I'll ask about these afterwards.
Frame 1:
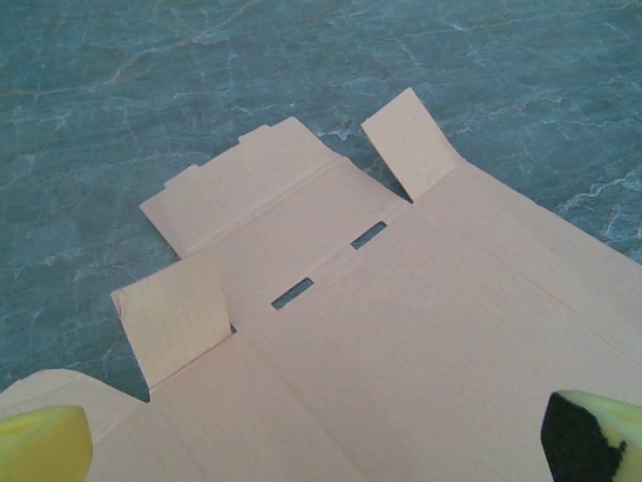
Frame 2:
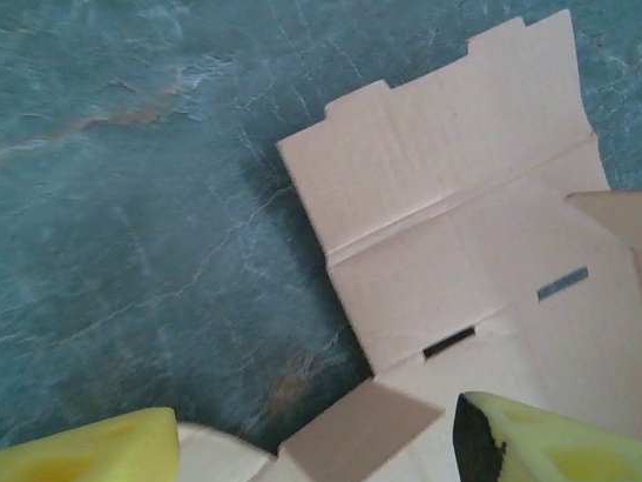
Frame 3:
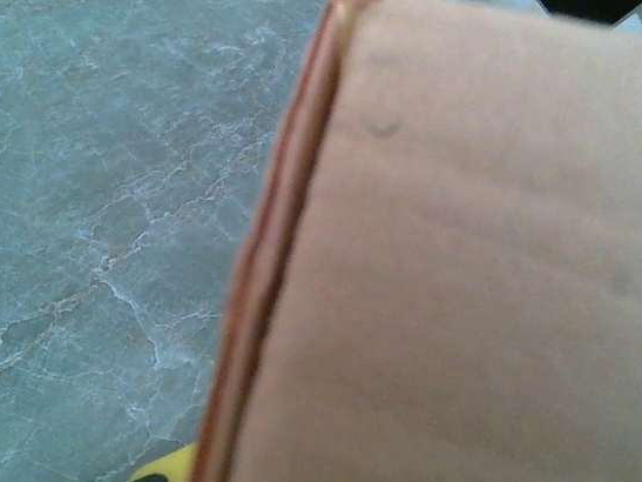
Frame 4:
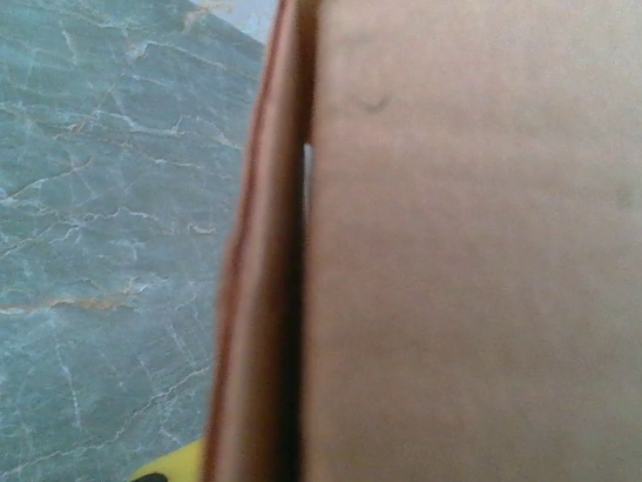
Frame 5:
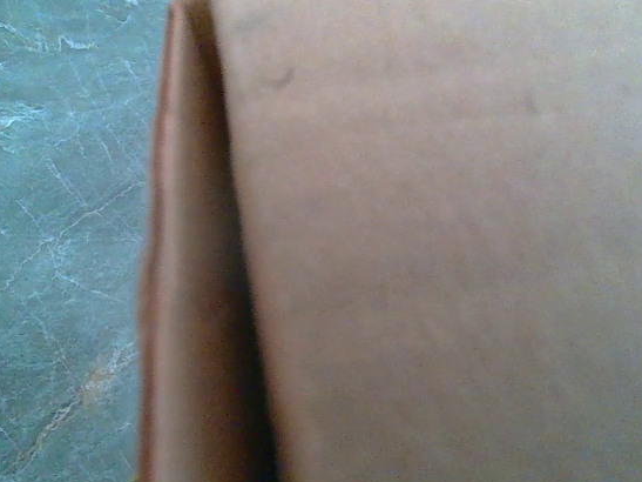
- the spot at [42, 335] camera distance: 16.4 centimeters.
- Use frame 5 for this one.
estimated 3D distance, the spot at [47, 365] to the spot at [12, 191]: 6.5 centimeters.
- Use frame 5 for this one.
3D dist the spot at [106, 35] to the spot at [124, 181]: 6.8 centimeters.
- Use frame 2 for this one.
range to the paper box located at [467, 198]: 14.8 centimeters.
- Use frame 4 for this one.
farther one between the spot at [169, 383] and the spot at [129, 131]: The spot at [129, 131].
